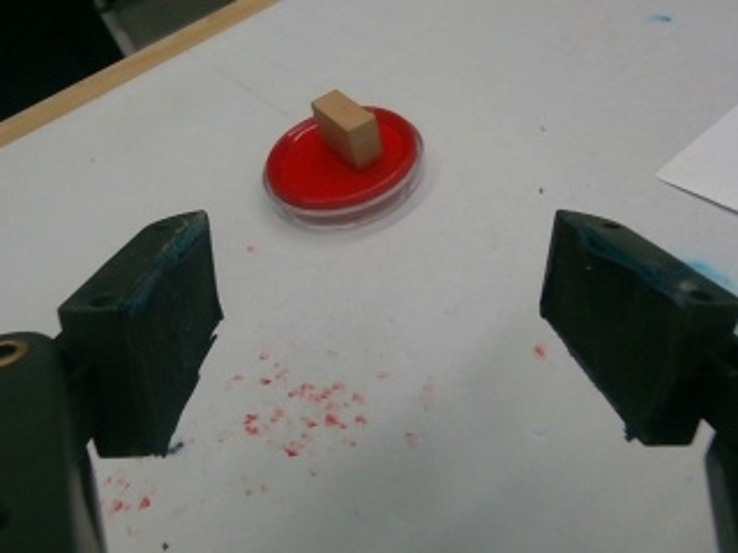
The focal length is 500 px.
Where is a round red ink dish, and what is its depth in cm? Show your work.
Location: (326, 194)
Edge pixels: (265, 185), (421, 154)
Size in pixels = sqrt((421 - 265)^2 + (185 - 154)^2) = 159 px
Real size ≈ 7.6 cm
Depth = focal length * real size / size in pixels = 500 * 7.6 / 159 = 23.9 cm
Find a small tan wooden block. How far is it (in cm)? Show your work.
Location: (347, 120)
Edge pixels: (319, 98), (378, 157)
Size in pixels = sqrt((378 - 319)^2 + (157 - 98)^2) = 83 px
Real size ≈ 4.0 cm
Depth = focal length * real size / size in pixels = 500 * 4.0 / 83 = 24.1 cm
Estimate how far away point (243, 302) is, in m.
0.218
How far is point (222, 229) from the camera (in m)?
0.252
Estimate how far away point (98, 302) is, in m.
0.075
